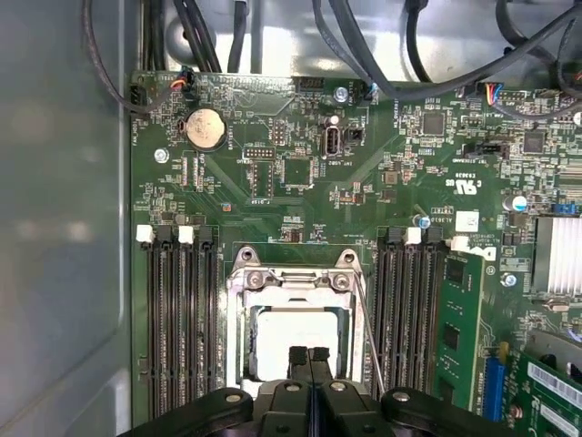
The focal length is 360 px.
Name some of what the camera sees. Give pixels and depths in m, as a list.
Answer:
- cpu cover (293,281): 0.194 m
- green motherboard (300,209): 0.197 m

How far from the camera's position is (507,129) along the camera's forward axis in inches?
7.83

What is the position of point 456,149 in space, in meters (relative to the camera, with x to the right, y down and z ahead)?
(0.092, -0.040, 0.198)

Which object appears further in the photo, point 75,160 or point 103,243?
point 103,243

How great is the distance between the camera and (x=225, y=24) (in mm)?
203

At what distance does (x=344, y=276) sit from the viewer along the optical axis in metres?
0.193

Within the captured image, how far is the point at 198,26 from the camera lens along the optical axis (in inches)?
7.69

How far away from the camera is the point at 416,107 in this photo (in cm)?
19.6

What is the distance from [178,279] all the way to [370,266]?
105mm

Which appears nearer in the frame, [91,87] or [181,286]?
[91,87]

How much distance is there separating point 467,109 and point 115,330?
22.1 centimetres

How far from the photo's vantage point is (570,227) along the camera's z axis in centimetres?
19.6

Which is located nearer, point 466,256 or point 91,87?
point 91,87

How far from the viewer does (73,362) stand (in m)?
0.144

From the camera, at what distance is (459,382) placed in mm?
180

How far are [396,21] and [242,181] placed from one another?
0.419 feet

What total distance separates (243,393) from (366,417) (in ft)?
0.120

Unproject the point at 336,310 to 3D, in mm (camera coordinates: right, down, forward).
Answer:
(26, 48, 198)
